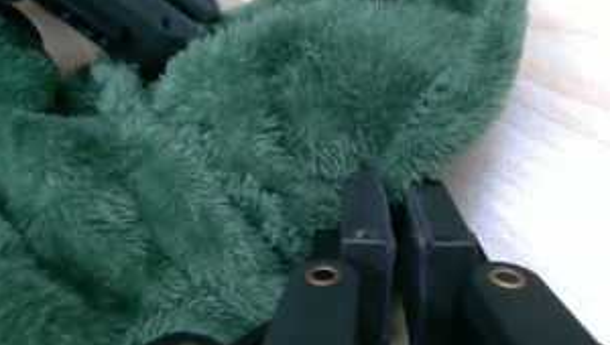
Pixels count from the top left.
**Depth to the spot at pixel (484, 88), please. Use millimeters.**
85 millimeters

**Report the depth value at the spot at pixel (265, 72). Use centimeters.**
9.9 centimeters

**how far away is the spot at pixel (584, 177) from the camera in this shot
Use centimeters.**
10.9 centimeters

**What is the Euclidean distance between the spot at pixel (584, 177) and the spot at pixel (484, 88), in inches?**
1.9 inches

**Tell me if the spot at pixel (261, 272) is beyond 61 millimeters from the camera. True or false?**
true

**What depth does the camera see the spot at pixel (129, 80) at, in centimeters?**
11.4 centimeters

